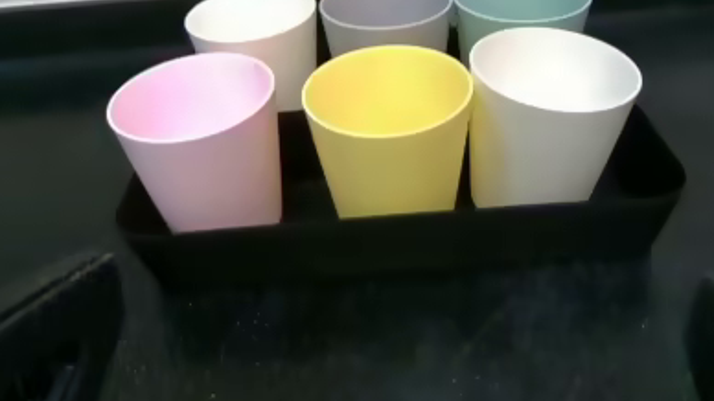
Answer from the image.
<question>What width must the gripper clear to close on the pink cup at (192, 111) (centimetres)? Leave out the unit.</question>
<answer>6.3</answer>
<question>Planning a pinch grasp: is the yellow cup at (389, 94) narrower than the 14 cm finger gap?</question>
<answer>Yes</answer>
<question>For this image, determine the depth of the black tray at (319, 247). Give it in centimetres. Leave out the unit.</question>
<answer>26.2</answer>
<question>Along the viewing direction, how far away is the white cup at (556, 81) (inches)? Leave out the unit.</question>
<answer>11.1</answer>
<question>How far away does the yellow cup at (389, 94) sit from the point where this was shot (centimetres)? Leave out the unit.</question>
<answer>28.6</answer>
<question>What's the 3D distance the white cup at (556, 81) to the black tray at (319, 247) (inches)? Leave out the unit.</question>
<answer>5.3</answer>
